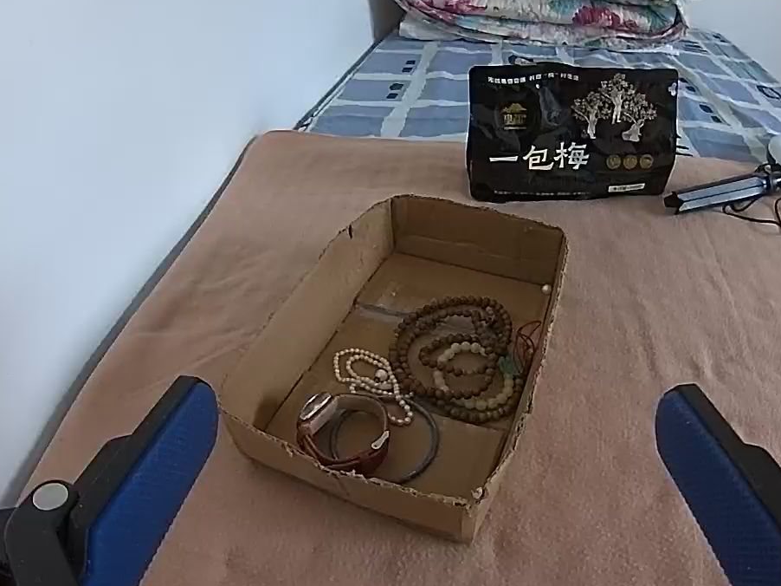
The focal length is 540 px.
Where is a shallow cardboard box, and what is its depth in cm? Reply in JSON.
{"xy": [412, 251], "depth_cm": 49.5}
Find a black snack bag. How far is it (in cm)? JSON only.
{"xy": [551, 130], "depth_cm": 55.3}
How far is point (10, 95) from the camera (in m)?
0.287
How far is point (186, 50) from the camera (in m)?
0.512
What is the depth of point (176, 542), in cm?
26.5
